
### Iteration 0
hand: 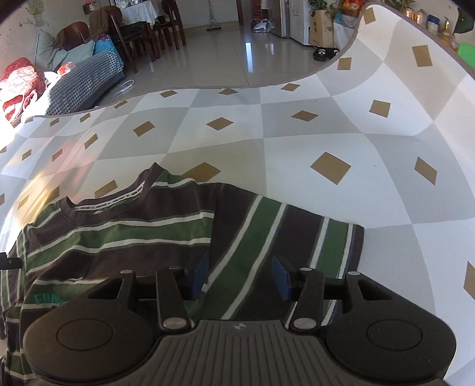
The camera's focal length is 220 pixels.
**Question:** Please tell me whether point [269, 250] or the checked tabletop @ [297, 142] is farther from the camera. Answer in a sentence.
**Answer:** The checked tabletop @ [297, 142] is further away.


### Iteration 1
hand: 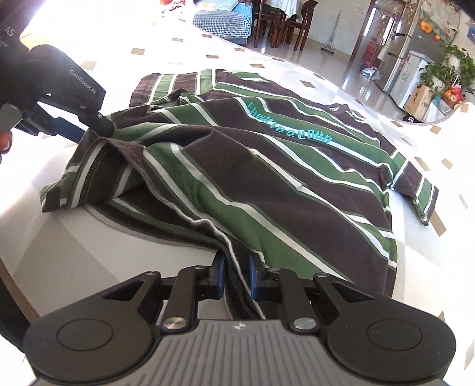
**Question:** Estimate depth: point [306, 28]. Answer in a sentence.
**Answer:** It's 218.4 cm away.

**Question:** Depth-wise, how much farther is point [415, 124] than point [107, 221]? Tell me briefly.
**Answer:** About 44.7 cm.

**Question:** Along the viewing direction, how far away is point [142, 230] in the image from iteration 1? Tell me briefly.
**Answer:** Estimated at 17.2 cm.

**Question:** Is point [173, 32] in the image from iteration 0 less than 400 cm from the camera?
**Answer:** yes


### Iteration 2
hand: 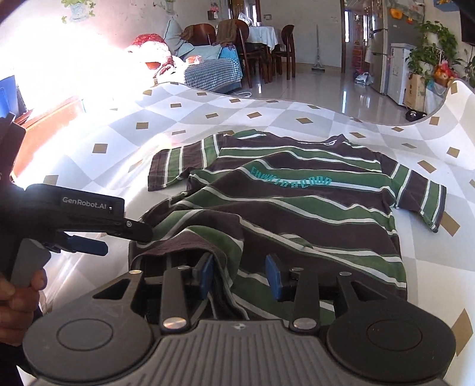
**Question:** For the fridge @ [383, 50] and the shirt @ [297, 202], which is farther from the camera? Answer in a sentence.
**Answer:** The fridge is the farther one.

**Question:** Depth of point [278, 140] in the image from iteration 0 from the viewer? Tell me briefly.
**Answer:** Depth: 33.5 cm.

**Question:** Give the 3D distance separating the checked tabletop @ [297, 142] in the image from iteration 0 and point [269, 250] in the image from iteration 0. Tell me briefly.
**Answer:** Somewhere around 18.5 cm.


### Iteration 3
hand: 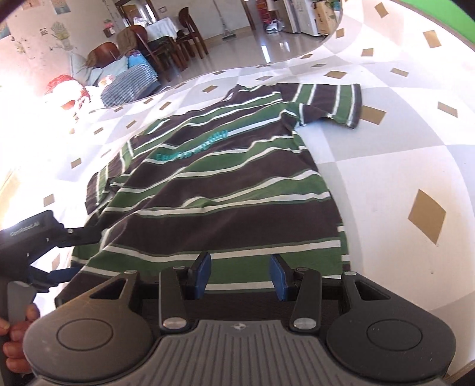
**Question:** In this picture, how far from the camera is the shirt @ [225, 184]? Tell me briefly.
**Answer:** 27.1 cm.

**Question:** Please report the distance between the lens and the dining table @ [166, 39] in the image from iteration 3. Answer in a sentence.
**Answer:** The camera is 196.2 cm from the dining table @ [166, 39] in the image from iteration 3.

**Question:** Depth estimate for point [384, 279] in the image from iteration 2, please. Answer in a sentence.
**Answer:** Point [384, 279] in the image from iteration 2 sits about 19.3 cm away.

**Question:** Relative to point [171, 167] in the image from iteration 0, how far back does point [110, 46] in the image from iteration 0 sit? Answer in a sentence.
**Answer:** My estimate is 100.4 cm.

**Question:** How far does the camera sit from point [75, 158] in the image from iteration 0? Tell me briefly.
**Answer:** Estimated at 43.7 cm.

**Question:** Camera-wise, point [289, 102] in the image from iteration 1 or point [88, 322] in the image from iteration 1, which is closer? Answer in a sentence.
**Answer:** It looks like point [88, 322] in the image from iteration 1 is nearer.

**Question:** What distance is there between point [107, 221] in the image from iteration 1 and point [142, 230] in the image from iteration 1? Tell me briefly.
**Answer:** Looks like 3.6 cm.

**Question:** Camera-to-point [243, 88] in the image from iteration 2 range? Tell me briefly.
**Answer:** Roughly 213.2 cm.

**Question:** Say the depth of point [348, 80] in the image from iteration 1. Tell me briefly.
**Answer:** About 209.9 cm.

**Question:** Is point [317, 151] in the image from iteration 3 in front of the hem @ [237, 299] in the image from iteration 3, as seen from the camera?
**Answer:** no

